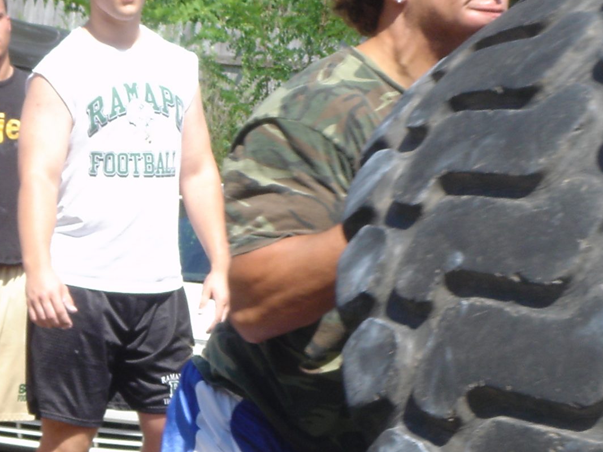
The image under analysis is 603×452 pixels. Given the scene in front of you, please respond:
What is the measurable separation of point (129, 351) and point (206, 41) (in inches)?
286

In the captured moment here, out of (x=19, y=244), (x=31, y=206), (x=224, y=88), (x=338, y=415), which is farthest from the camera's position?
(x=224, y=88)

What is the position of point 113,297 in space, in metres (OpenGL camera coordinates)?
(-0.59, -0.23, -4.88)

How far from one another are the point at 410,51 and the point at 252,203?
46 cm

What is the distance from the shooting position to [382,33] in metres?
2.81

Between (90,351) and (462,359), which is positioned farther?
(90,351)

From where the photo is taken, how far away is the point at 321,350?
241cm

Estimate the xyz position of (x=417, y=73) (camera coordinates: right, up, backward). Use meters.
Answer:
(0.21, 0.27, -2.70)

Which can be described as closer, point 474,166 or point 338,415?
point 474,166

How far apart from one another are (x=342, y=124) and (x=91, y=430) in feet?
8.36

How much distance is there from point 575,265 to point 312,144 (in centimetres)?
100

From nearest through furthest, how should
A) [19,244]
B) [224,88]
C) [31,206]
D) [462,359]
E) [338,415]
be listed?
1. [462,359]
2. [338,415]
3. [31,206]
4. [19,244]
5. [224,88]

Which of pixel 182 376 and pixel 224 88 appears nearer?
pixel 182 376

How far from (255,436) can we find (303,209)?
41cm

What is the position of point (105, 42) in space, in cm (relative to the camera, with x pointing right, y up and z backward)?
(-61, 58, -493)

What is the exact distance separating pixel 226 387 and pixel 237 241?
0.30 m

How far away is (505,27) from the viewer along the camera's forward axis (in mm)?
1921

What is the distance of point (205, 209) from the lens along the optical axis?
16.2 ft

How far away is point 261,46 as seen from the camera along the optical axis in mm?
10729

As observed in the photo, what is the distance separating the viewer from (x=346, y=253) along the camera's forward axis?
185 cm

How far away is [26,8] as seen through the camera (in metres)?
15.2

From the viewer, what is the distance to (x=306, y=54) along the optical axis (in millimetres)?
10762

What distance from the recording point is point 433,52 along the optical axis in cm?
272
